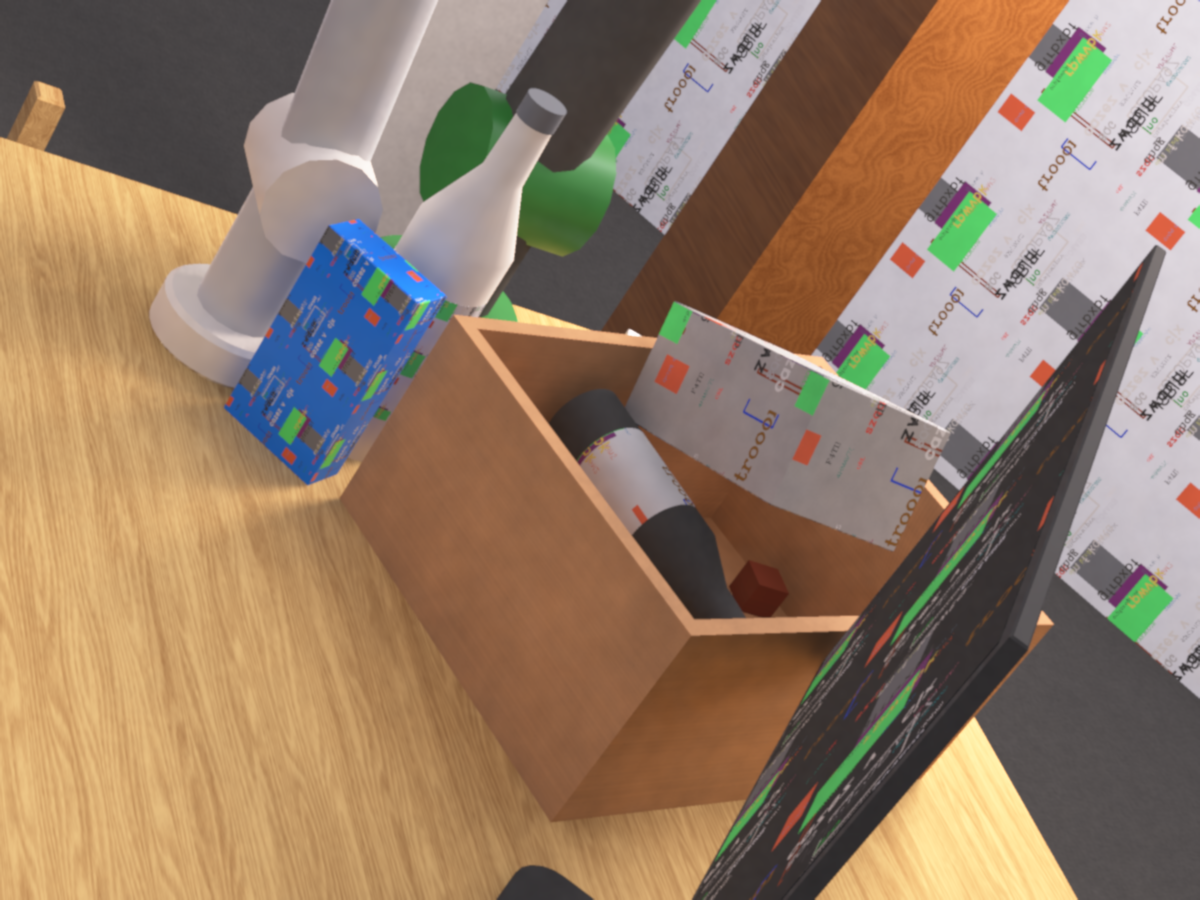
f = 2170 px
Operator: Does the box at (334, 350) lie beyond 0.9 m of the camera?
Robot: Yes.
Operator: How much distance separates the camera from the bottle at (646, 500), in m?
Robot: Around 1.50 m.
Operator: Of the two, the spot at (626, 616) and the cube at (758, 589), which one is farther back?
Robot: The cube at (758, 589).
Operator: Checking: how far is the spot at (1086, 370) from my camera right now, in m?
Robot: Around 1.13 m.
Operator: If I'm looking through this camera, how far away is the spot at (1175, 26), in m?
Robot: Around 3.98 m.
